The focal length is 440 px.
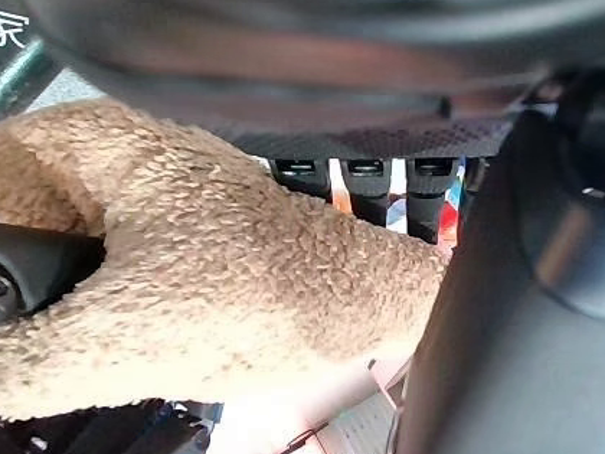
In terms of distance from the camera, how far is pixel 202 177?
12.2 centimetres

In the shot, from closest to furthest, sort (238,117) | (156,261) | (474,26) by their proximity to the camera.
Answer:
(474,26), (238,117), (156,261)

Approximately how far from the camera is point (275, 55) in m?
0.06

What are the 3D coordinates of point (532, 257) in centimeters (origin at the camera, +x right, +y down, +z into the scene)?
(2.8, 0.4, 5.0)

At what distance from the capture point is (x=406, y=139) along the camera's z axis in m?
0.09

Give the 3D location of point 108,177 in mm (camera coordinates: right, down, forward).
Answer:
(-51, -12, 132)

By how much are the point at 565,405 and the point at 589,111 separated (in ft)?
0.13

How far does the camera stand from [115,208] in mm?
128

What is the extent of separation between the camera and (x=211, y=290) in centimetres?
11.5

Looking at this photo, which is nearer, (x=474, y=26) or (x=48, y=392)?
(x=474, y=26)

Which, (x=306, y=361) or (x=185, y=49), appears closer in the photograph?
(x=185, y=49)

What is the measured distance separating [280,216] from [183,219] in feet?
0.08

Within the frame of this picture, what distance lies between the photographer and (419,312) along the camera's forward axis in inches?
5.07

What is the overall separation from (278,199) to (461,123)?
0.07m

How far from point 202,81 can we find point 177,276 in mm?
61

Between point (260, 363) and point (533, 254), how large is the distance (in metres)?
0.09

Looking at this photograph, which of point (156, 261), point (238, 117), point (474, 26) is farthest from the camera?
point (156, 261)

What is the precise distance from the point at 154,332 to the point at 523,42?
10.3 cm

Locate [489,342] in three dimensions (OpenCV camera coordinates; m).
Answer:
(0.026, 0.016, 0.055)

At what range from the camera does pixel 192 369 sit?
12.1cm

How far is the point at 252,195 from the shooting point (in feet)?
0.40

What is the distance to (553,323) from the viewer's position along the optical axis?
0.163 feet

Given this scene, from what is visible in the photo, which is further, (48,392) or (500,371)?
(48,392)
